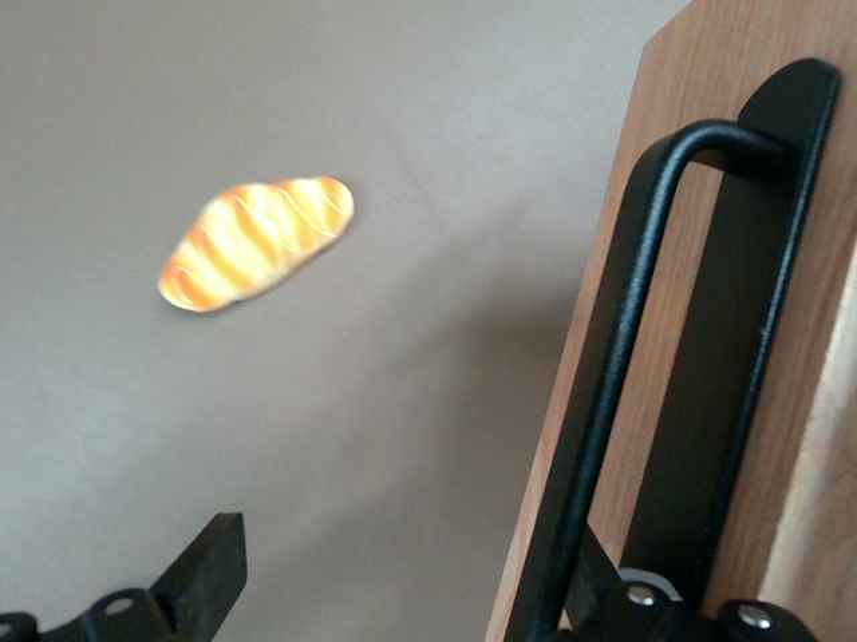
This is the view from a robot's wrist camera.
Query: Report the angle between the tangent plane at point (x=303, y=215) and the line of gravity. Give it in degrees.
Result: 78°
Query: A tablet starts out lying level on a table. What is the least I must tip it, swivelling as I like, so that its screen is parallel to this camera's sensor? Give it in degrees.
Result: 9°
